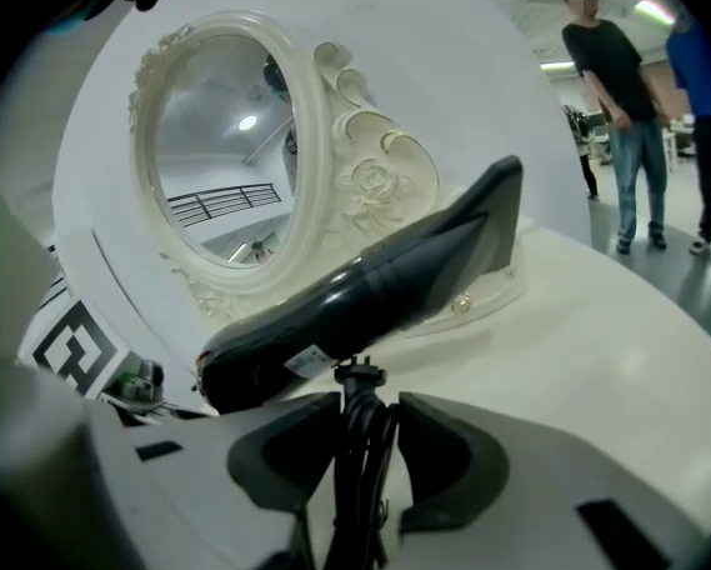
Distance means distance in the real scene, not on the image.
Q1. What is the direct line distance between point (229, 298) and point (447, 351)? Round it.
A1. approximately 48 cm

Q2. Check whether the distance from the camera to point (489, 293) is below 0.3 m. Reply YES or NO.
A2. YES

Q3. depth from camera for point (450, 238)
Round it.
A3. approximately 9 cm

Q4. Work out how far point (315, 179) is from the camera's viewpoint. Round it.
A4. approximately 26 cm

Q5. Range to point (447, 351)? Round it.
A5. approximately 18 cm

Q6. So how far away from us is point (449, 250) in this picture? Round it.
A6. approximately 9 cm

